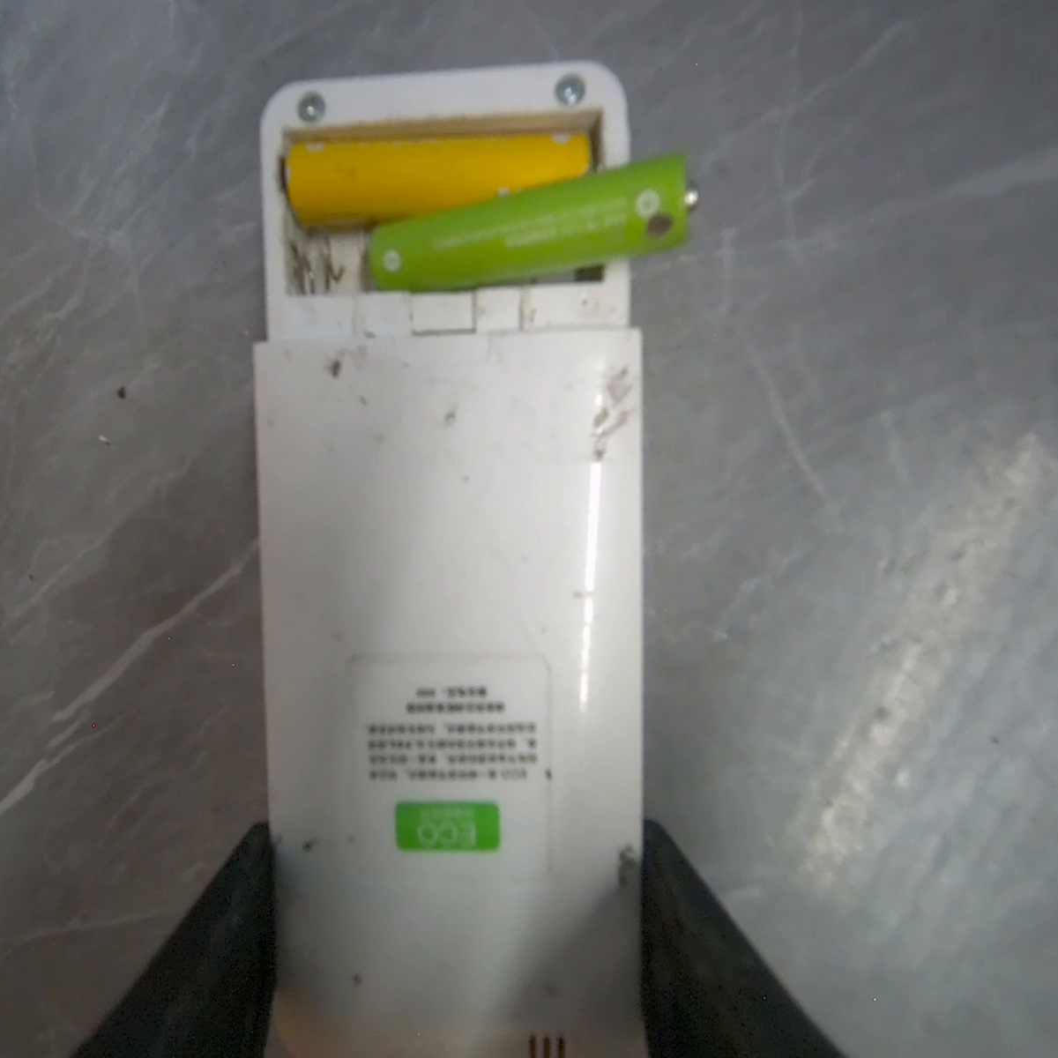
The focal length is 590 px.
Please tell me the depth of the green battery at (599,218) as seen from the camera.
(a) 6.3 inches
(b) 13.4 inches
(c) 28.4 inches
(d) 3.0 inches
d

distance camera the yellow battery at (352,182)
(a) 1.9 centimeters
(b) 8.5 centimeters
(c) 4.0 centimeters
b

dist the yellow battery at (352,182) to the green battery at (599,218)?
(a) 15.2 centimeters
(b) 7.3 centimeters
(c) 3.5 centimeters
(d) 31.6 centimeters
c

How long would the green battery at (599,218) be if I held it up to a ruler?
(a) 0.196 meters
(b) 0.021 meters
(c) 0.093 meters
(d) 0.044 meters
d

